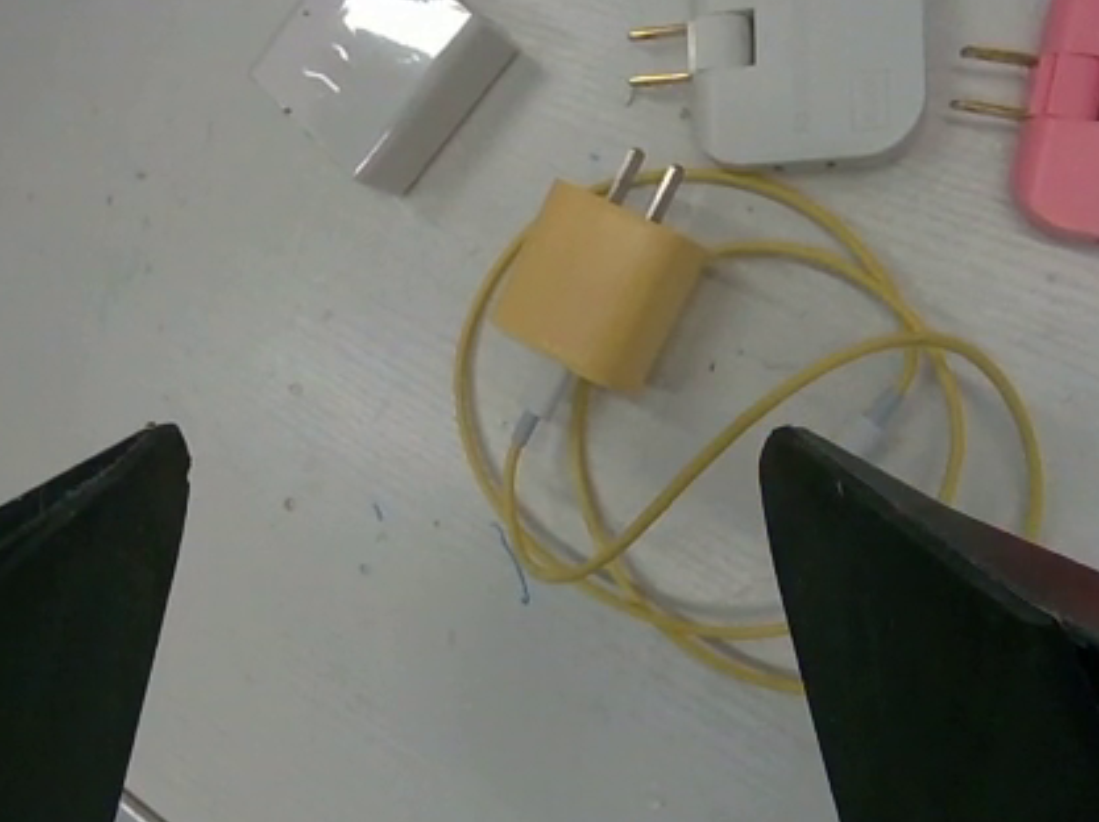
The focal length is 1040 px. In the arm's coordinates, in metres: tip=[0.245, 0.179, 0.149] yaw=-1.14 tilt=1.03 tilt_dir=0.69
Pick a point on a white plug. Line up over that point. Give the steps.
White plug: at (383, 61)
Where the gripper would land: (683, 444)
Offset right in the image ≈ -0.072 m
Offset up in the image ≈ 0.104 m
Image right, in the arm's axes = (cos(yaw), sin(yaw)) = (cos(-1.14), sin(-1.14)) = (0.418, -0.909)
Image up, in the arm's axes = (-sin(yaw), cos(yaw)) = (0.909, 0.418)
Move = offset right · image right + offset up · image up = -0.072 · (0.418, -0.909) + 0.104 · (0.909, 0.418) = (0.064, 0.109) m
Target = tip + move = (0.245, 0.179) + (0.064, 0.109) = (0.309, 0.288) m
Length of the move = √(0.064² + 0.109²) = 0.126 m
Lined up before the move (within 0.02 m)? 0.126 ≥ 0.02, so no
